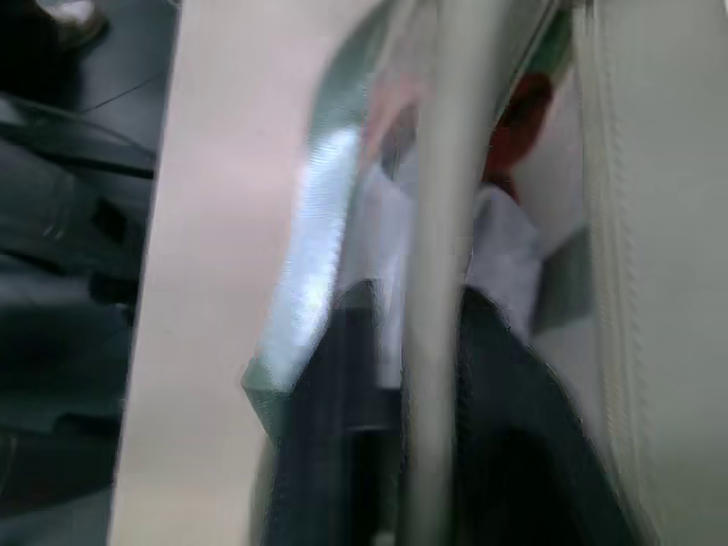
depth from camera for the spot at pixel column 159, row 309
Tell me briefly.
22 cm or so.
depth from camera for the spot at pixel column 646, row 398
Tell me briefly.
8 cm or so.
depth from camera for the spot at pixel column 154, row 292
Tell me briefly.
22 cm or so.
